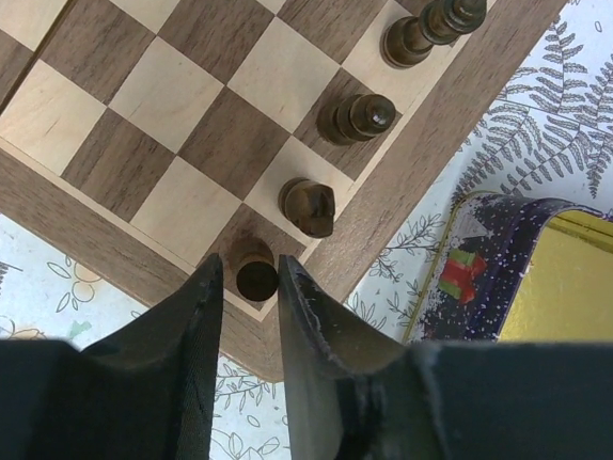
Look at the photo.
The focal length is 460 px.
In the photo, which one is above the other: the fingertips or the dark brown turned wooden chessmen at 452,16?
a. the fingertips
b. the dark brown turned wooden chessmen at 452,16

b.

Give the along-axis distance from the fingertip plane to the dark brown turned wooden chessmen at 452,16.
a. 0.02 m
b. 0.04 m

b.

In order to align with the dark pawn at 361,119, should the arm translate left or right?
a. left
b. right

b.

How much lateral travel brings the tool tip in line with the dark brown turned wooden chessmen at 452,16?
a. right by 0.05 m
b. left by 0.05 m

a.

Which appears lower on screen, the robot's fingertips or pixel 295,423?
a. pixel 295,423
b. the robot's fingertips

a.

